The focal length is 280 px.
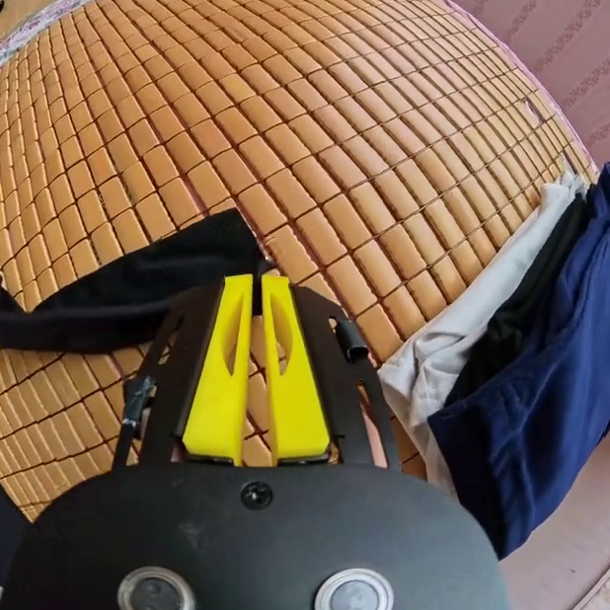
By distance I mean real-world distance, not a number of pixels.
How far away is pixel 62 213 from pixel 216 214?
0.15 m

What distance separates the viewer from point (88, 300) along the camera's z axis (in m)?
0.17

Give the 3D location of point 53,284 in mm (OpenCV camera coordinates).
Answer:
(-210, -13, 171)

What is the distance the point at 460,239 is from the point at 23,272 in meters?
0.39

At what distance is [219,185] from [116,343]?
0.14 m

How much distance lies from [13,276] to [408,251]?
352 mm

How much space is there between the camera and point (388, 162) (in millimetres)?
201

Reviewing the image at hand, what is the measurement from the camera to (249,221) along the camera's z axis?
0.619 feet

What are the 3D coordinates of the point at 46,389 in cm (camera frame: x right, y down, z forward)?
(-22.0, 8.2, 16.9)

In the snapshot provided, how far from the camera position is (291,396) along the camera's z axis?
72 mm

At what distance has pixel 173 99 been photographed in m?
0.19

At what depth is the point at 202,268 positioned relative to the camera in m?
0.18

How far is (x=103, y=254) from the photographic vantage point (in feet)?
0.58

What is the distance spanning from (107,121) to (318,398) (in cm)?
29.2

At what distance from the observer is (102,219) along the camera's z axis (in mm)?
178

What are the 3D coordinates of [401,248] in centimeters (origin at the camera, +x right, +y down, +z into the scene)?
(7.2, -4.0, 19.8)

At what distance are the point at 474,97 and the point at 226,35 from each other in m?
0.27

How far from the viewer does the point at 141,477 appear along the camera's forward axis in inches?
1.75
